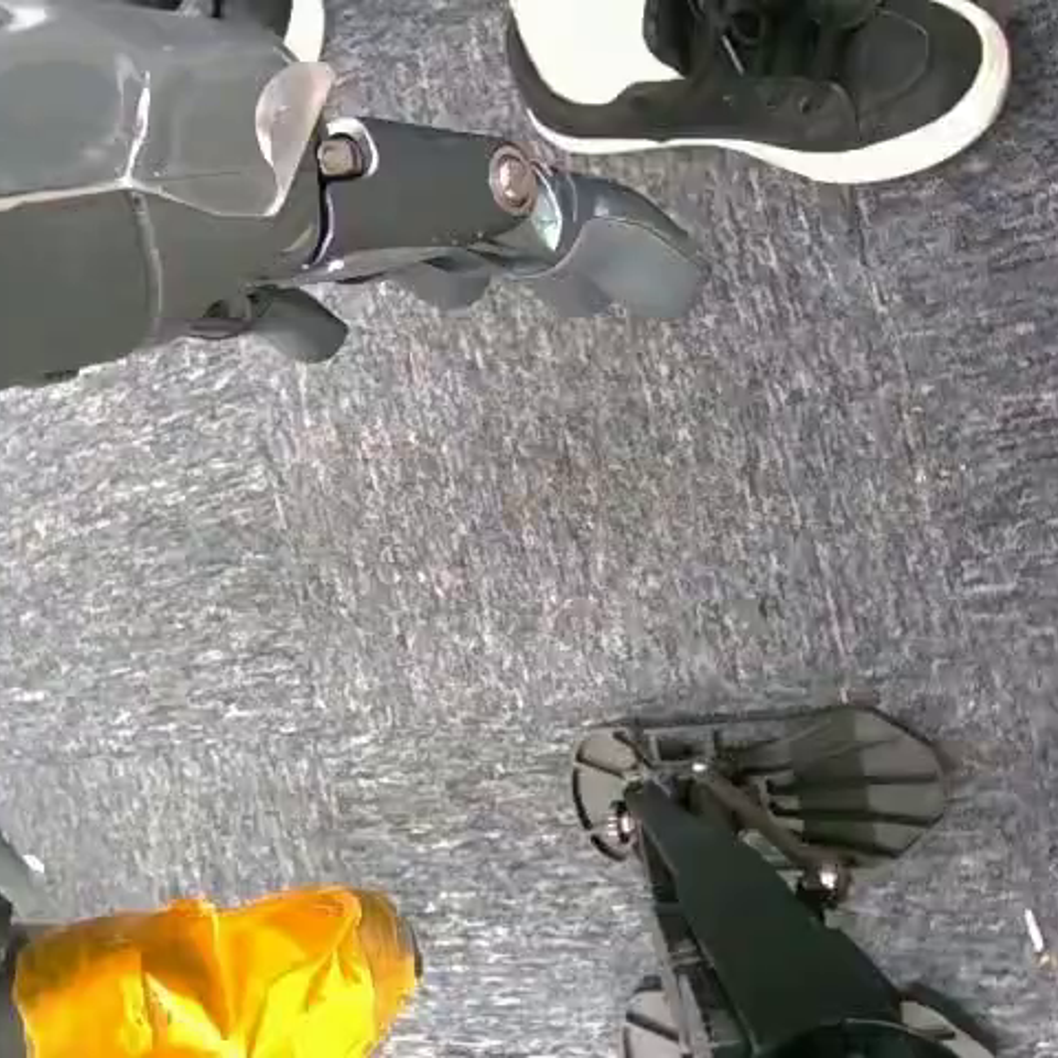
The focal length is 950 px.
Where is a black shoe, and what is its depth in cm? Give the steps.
Pixel: (849, 89)
Edge pixels: (521, 91), (1006, 91)
Span in the image = 1006 - 521 = 485 px
Real span: about 26.5 cm
Depth = focal length * real span / span in the image = 950 * 26.5 / 485 = 51.9 cm
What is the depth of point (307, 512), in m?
0.768
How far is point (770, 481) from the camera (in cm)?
59.2
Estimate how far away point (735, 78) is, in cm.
48.2
